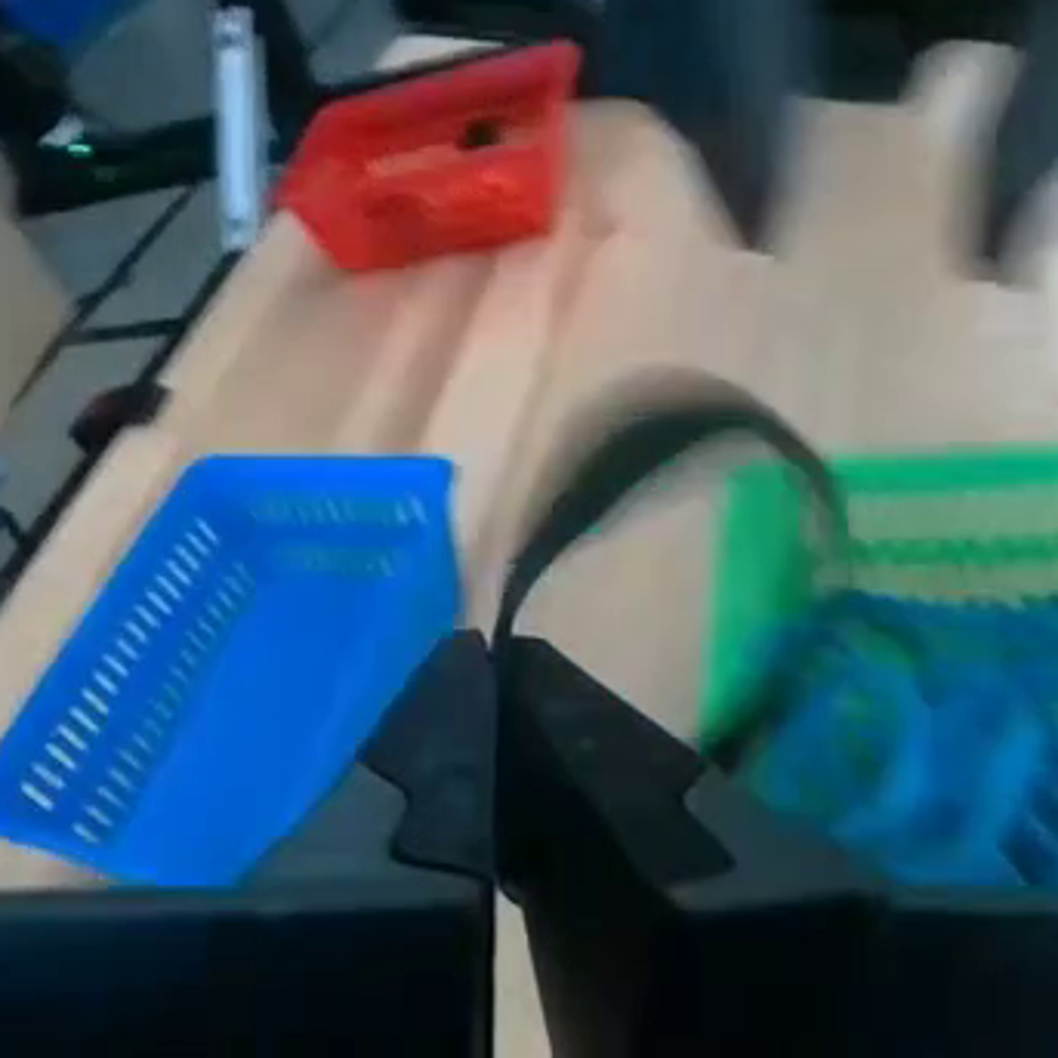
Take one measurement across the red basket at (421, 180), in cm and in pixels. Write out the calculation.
Physical span ≈ 15.1 cm
Edges: (282, 204), (567, 133)
Span in the image = √((567 − 282)² + (204 − 133)²) = 294 px
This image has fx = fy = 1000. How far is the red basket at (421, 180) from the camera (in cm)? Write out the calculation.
Depth = focal length × physical span / span in the image = 1000 × 15.1 / 294 = 51.4 cm
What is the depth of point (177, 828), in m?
0.33
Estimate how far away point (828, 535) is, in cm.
28.1
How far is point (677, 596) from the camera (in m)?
0.33
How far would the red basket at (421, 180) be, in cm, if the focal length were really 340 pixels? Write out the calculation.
Depth = focal length × physical span / span in the image = 340 × 15.1 / 294 = 17.5 cm
